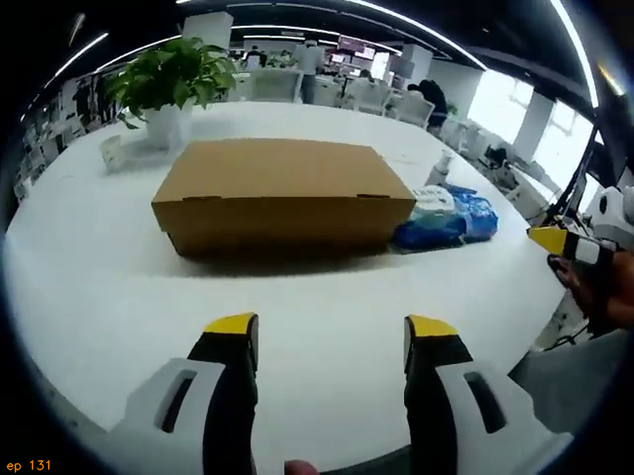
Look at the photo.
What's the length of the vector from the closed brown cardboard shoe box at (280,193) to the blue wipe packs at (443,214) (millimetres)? Approx. 239 mm.
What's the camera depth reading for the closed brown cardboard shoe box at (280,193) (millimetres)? Approx. 192 mm.
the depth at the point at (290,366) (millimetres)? Approx. 162 mm.
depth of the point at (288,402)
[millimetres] Approx. 136 mm.
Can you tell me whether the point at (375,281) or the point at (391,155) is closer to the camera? The point at (375,281).
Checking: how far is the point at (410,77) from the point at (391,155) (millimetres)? Approx. 3846 mm.
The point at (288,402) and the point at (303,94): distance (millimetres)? Approx. 3069 mm.
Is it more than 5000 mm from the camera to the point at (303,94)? Nope.
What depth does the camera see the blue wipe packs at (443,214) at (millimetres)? Approx. 283 mm.
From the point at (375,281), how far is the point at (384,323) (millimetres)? Approx. 56 mm.
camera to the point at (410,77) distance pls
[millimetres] Approx. 2961 mm.
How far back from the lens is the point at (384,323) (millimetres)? Approx. 210 mm.
